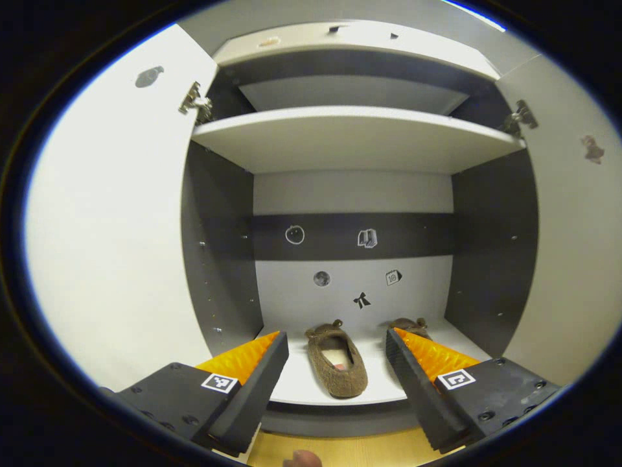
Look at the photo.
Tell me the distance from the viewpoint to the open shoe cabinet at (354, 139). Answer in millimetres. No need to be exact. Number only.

277

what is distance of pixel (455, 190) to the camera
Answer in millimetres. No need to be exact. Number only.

417

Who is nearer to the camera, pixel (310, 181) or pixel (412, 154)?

pixel (412, 154)

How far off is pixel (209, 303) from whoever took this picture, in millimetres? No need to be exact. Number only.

274

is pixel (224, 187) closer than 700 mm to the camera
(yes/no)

yes

